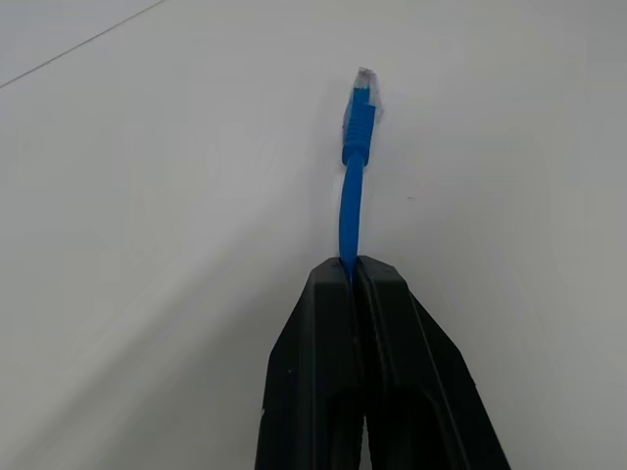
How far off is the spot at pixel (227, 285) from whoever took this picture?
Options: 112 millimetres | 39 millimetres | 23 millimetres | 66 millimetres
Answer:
112 millimetres
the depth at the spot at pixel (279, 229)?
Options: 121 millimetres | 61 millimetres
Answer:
121 millimetres
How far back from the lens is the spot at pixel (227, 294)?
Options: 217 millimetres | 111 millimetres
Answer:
111 millimetres
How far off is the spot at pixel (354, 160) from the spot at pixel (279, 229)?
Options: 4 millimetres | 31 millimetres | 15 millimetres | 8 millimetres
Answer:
31 millimetres
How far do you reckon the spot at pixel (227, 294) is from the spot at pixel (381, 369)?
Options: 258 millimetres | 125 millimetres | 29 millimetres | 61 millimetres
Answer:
61 millimetres
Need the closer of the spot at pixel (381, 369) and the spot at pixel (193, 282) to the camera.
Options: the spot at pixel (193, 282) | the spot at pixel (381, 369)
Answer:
the spot at pixel (381, 369)
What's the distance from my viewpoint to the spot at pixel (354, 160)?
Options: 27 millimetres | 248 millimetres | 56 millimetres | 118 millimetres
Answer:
118 millimetres
